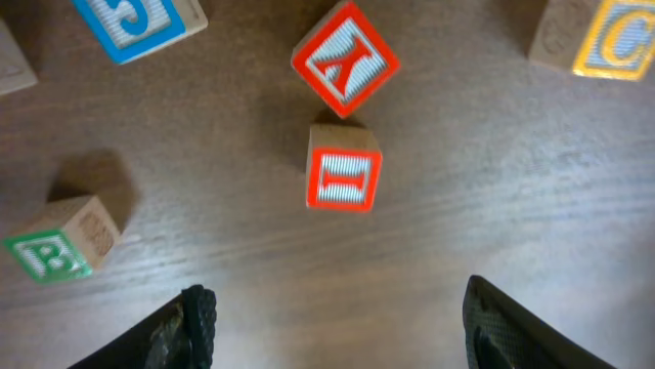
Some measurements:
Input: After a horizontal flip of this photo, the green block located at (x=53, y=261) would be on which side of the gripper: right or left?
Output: right
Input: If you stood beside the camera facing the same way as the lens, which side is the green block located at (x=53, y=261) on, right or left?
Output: left
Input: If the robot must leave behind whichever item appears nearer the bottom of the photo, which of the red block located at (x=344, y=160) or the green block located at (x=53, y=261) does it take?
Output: the red block
